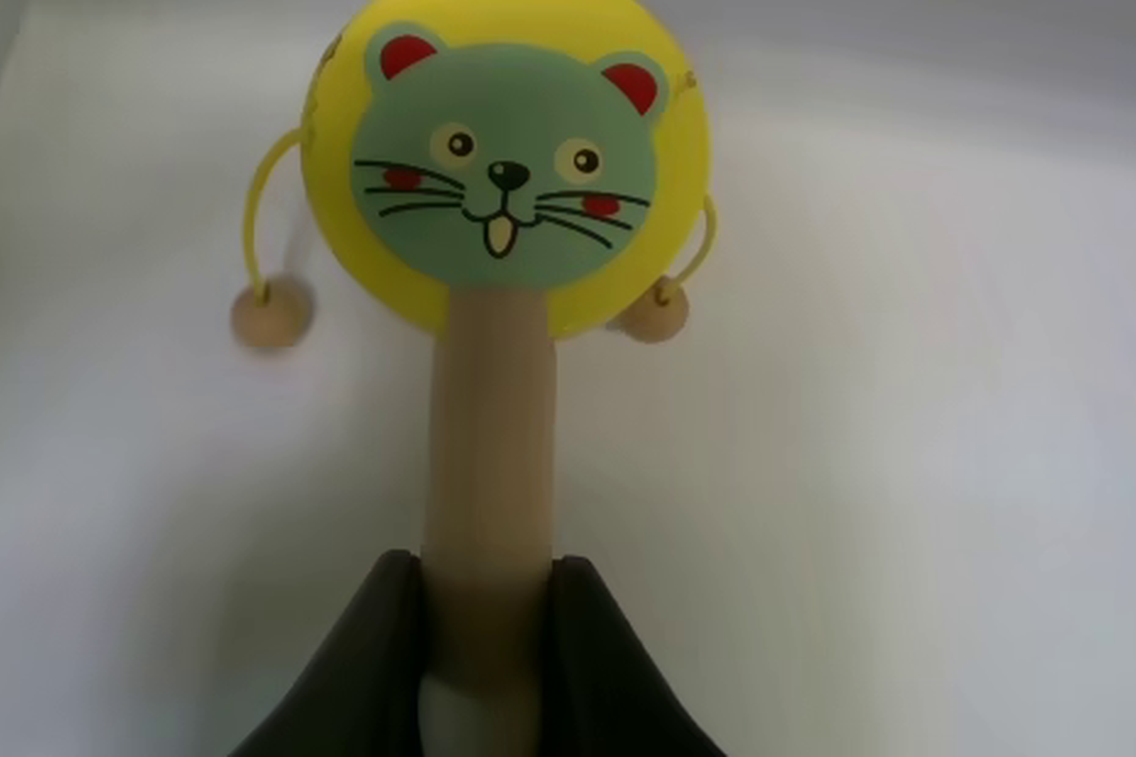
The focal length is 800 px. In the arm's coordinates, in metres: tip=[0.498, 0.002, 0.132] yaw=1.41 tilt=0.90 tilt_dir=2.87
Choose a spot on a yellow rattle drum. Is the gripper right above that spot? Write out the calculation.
Yellow rattle drum: pixel (504, 172)
Going straight down, the gripper lands at: (487, 570)
Offset right in the picture ~ -0.001 m
Offset up in the picture ~ 0.046 m
Picture right, in the arm's axes = (cos(yaw), sin(yaw)) = (cos(1.41), sin(1.41)) = (0.160, 0.987)
Picture up, in the arm's axes = (-sin(yaw), cos(yaw)) = (-0.987, 0.160)
Move = offset right * picture right + offset up * picture up = -0.001 * (0.160, 0.987) + 0.046 * (-0.987, 0.160) = (-0.046, 0.006) m
Target = tip + move = (0.498, 0.002) + (-0.046, 0.006) = (0.452, 0.008) m
Distance to move = sqrt((-0.046)**2 + 0.006**2) = 0.046 m
Lined up (within 0.02 m)? 0.046 >= 0.02, so no
